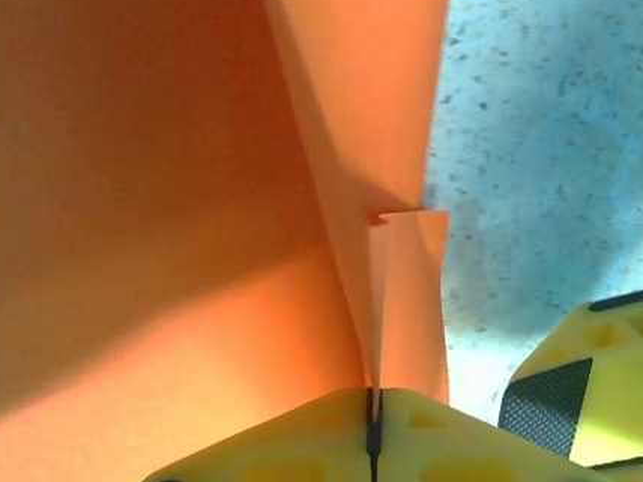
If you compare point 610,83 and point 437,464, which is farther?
point 610,83

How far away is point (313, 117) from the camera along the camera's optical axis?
11.4cm

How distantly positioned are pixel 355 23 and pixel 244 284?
56 millimetres

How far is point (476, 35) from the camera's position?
0.134 meters

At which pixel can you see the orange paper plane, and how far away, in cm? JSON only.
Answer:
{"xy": [111, 176], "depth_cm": 9.5}

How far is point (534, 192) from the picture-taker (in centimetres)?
16.6

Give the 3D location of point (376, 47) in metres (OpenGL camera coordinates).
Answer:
(0.011, 0.040, -0.118)

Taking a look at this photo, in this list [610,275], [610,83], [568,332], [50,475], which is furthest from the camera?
[610,275]

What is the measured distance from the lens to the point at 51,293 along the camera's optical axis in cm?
9.5

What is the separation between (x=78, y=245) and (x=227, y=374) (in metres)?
0.041

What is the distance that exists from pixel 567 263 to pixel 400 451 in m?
0.140

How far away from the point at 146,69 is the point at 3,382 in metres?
0.053

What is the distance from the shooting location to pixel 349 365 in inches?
5.48

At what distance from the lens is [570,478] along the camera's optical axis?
0.063 meters

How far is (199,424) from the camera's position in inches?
4.68

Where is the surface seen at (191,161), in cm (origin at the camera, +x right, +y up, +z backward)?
(-2.2, 1.4, -10.2)

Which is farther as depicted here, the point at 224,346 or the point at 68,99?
the point at 224,346

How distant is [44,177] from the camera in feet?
0.291
